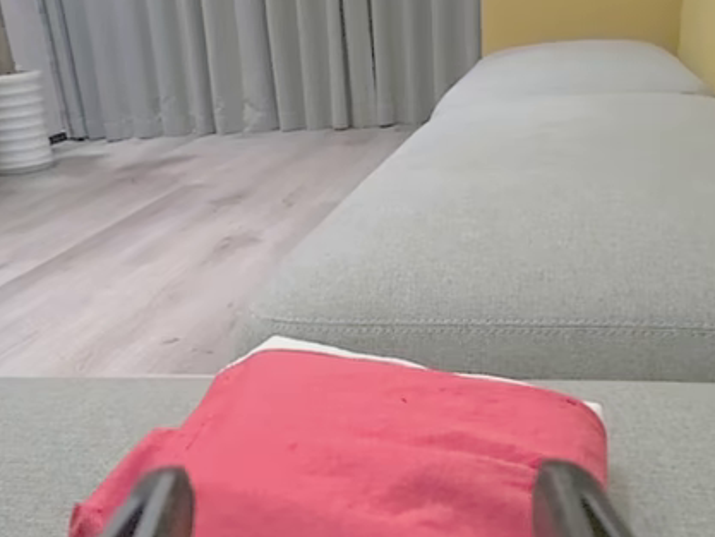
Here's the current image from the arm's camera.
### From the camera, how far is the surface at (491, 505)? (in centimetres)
~24.5 cm

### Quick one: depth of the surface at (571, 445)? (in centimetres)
~28.7 cm

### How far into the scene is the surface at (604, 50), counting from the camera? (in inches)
~94.5 in

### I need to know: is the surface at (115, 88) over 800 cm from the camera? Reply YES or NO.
NO

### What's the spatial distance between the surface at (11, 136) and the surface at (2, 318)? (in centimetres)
~177.0 cm

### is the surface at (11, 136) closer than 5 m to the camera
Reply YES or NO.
YES

